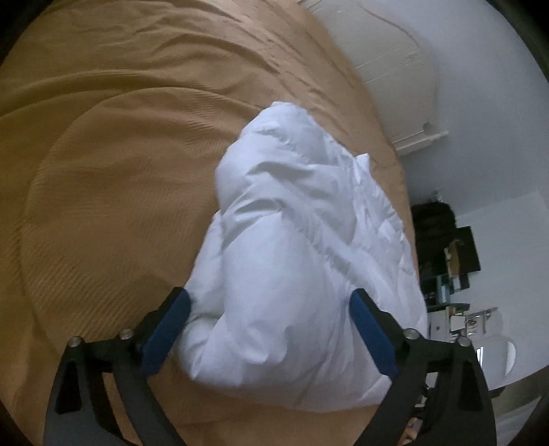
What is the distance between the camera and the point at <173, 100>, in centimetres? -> 13.5 centimetres
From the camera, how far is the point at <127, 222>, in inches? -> 4.0 inches
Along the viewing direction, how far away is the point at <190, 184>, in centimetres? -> 13.7 centimetres
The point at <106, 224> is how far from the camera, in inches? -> 3.6 inches
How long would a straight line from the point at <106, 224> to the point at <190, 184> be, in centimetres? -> 6.4 centimetres
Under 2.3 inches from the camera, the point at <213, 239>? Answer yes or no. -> no
